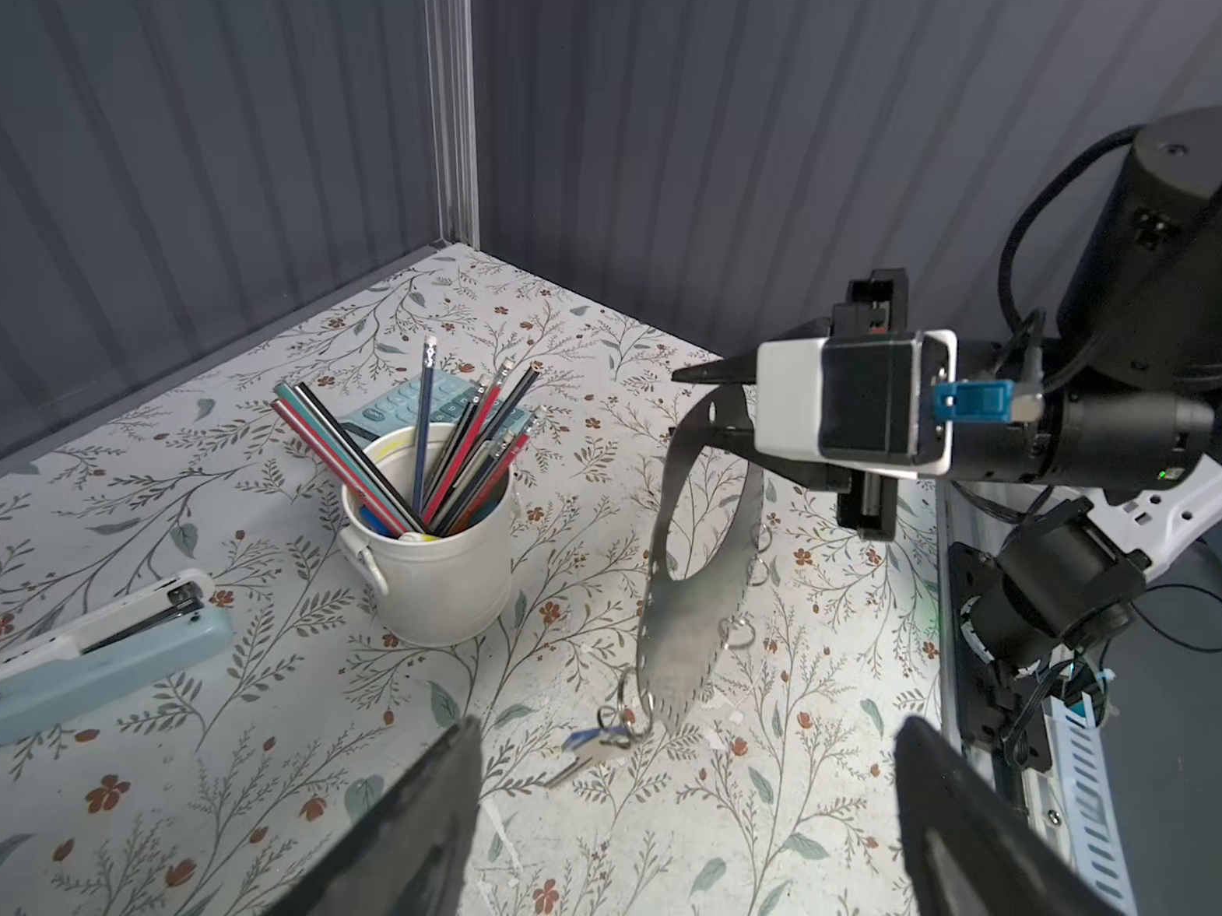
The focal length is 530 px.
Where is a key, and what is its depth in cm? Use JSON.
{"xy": [595, 752], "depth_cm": 34.6}
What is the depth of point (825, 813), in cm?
35.3
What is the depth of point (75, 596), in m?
0.335
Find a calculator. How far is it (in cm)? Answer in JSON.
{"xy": [392, 408], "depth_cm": 47.3}
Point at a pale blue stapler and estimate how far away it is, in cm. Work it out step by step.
Position in the image: (153, 632)
Endpoints: (74, 620), (109, 699)
Apparent size = sqrt((109 - 74)^2 + (699 - 620)^2) = 86 px
Actual size: about 4.8 cm
Distance = focal length * actual size / apparent size = 530 * 4.8 / 86 = 29.6 cm
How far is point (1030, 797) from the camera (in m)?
0.389
